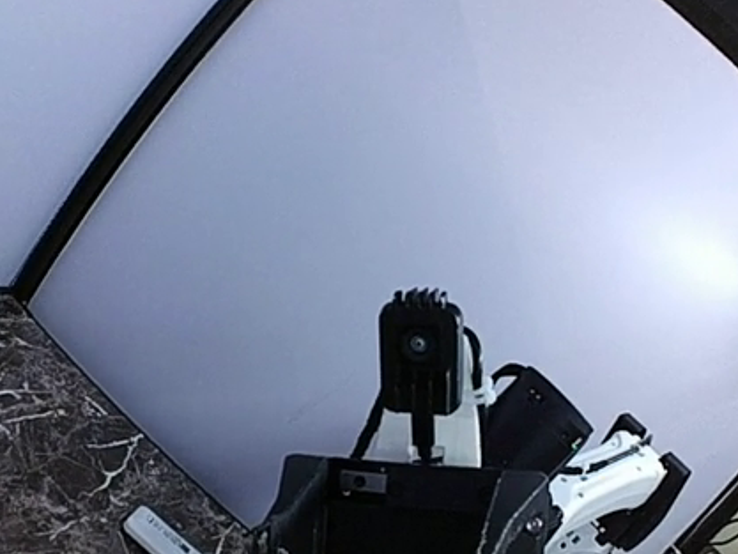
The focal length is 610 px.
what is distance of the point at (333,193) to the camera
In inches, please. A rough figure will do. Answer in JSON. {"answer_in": 32}
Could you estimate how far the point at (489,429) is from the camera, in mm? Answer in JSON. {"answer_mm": 333}
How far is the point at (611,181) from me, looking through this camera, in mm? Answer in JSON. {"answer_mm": 759}
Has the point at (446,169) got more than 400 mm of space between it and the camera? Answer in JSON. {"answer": true}
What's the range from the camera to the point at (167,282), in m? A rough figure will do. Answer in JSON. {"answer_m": 0.85}
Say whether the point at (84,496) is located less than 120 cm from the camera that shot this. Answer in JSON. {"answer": true}
